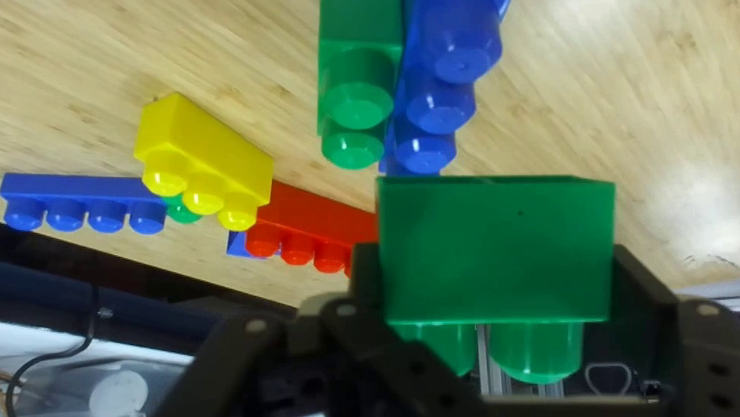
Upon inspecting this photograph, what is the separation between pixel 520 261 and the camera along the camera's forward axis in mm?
145

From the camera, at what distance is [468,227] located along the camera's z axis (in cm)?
14.4

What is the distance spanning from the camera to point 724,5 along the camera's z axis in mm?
286

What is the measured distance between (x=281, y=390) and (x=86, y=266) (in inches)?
28.96

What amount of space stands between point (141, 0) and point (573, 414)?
28.5cm

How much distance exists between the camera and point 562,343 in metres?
0.158

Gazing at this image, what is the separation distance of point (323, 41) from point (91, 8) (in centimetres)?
16.1

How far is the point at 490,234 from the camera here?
0.144m

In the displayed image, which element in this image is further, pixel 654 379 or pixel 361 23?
pixel 361 23

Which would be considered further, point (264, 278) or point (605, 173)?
point (264, 278)

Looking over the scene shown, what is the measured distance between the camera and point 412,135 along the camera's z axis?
230 mm

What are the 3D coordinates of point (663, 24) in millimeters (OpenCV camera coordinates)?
(159, -100, 299)

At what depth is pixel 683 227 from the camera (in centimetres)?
53.8

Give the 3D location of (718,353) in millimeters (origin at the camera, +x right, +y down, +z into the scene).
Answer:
(63, 26, 99)

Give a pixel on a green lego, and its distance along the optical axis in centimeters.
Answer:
[496,252], 14.5 centimeters

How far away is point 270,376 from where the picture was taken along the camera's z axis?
108mm

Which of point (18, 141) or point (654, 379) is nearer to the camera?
point (654, 379)

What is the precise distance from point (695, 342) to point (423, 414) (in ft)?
0.186
